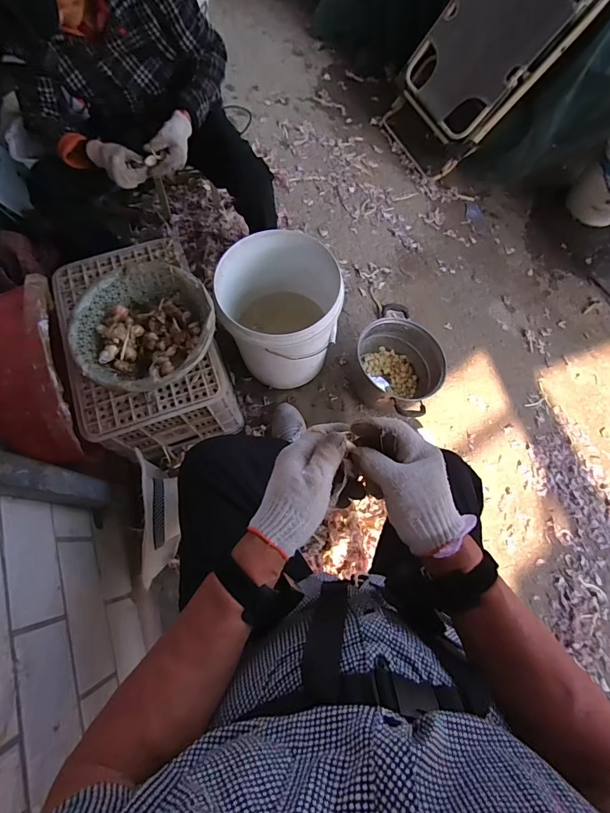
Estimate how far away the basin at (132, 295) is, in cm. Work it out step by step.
Edges: (67, 328), (215, 328)
Physical size ≈ 37.8 cm
Size in pixels = 215 - 67 = 148 px
Focal length ≈ 390 px
Depth = focal length * physical size / size in pixels = 390 * 37.8 / 148 = 99.6 cm
